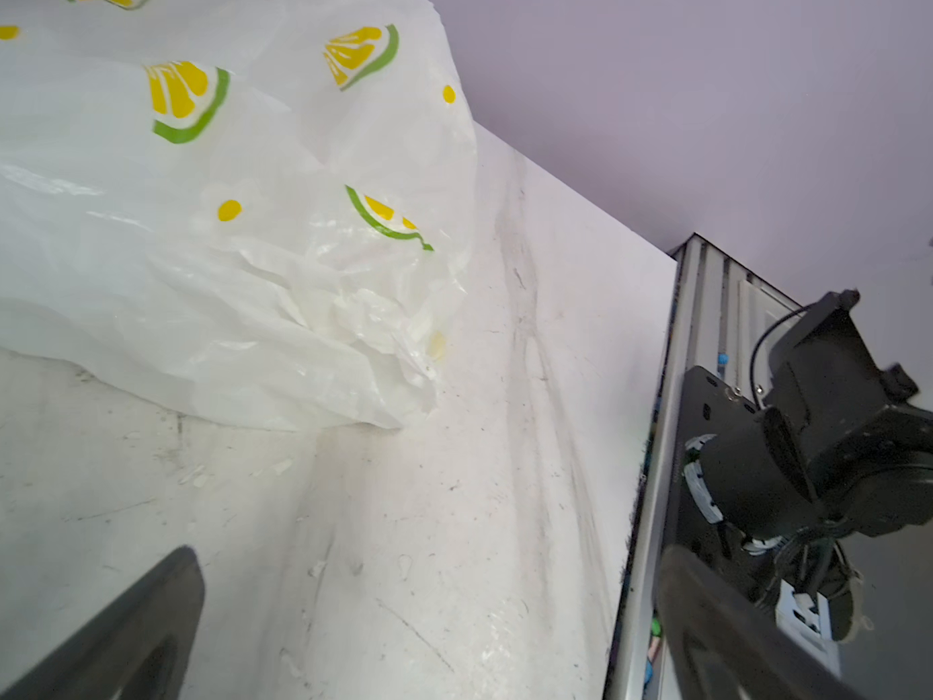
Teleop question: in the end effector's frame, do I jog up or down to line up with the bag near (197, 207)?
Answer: up
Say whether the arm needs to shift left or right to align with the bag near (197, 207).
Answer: left
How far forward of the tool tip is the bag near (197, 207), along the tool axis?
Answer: 4.7 in
